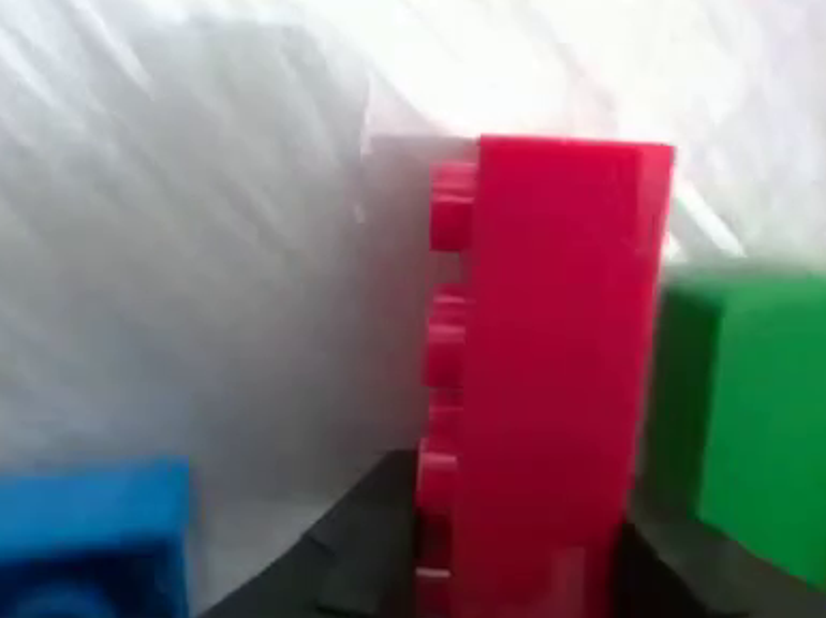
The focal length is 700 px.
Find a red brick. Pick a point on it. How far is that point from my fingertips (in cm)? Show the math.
Where the fingertips would meet: pixel (494, 479), depth ≈ 10.9 cm
Red brick: pixel (548, 361), depth ≈ 7.6 cm
Ahead = object depth - fingertip depth = 7.6 - 10.9 = -3.3 cm
Right of the fingertips ≈ 0.3 cm
Down from the fingertips ≈ -1.8 cm
Straight-line distance = sqrt(ahead^2 + right^2 + down^2) = sqrt((-3.3)^2 + 0.3^2 + (-1.8)^2) = 3.8 cm
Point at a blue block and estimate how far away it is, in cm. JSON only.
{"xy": [33, 537], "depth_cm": 8.0}
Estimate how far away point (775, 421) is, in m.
0.105
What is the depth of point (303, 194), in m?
0.095
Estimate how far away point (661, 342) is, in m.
0.110
